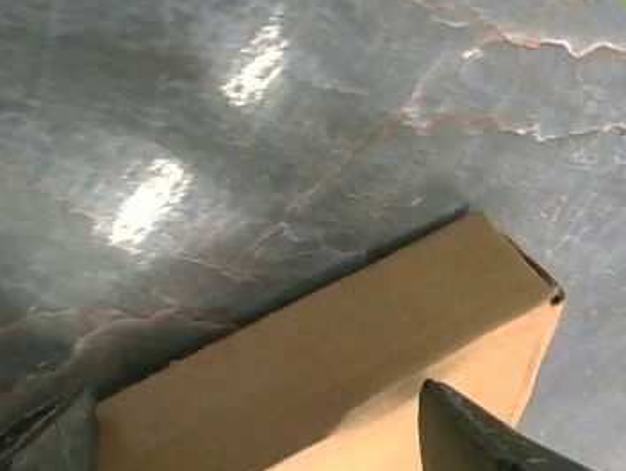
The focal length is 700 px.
Prompt: Give me the range from the camera to the surface at column 623, row 200. (Unit: mm) Just the number.
Response: 222

Prompt: Distance of the surface at column 482, row 316 from the lens? (Unit: mm) Just the number.
Response: 158

Prompt: How far back from the lens is the surface at column 186, row 202? (Unit: mm) Just the number.
Response: 132

Prompt: depth check: the surface at column 482, row 298 beyond the surface at column 471, row 470? True or false?
Response: true

